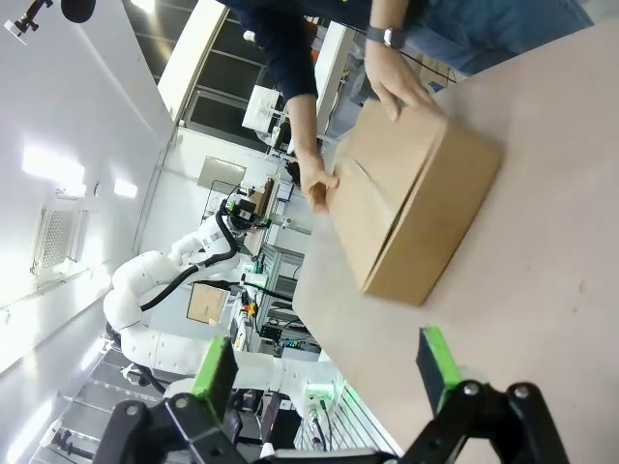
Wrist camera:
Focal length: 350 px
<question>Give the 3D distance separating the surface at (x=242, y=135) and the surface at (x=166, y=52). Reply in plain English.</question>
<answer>~6.0ft</answer>
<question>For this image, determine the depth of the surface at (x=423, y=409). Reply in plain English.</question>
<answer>Looks like 1.4ft.</answer>
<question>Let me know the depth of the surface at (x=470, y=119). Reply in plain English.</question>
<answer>Somewhere near 1.6ft.</answer>
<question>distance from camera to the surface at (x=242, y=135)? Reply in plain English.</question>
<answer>Maybe 17.3ft.</answer>
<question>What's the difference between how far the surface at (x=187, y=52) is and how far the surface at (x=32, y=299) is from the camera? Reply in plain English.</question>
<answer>7.9ft.</answer>
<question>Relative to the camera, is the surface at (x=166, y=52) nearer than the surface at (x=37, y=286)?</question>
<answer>no</answer>
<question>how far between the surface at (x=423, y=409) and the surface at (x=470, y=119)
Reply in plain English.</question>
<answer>That's roughly 1.4ft.</answer>
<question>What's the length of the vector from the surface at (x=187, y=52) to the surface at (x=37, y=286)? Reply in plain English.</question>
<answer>That's roughly 12.9ft.</answer>
